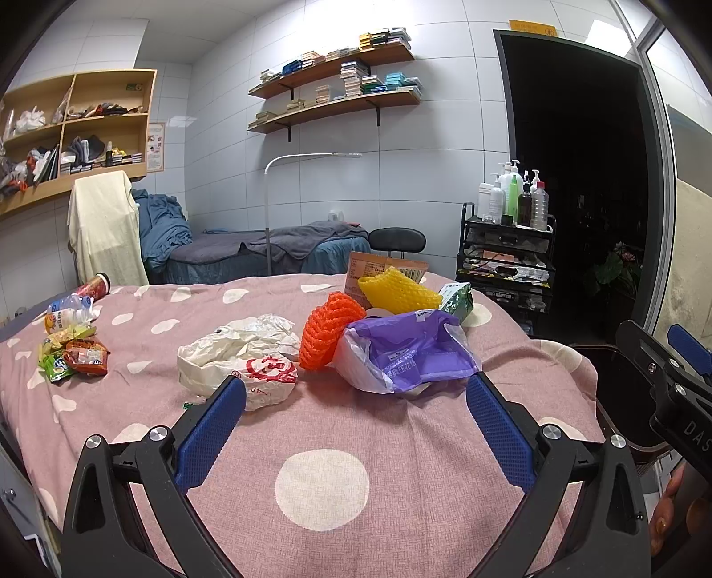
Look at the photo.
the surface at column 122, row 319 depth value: 0.500 m
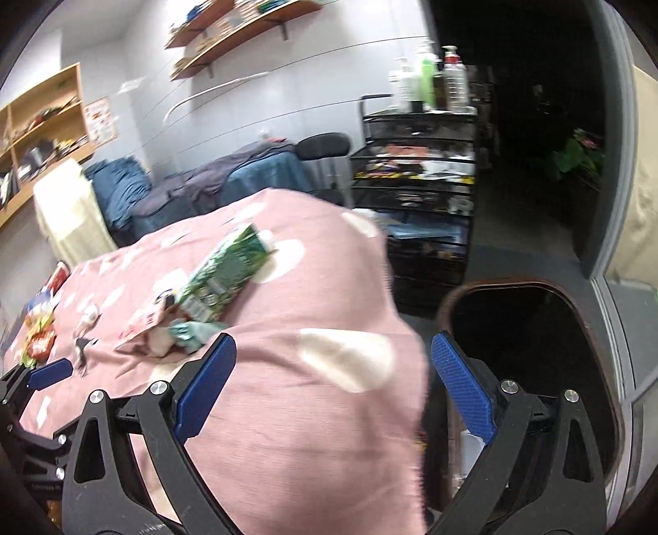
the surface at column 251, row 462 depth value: 0.111 m
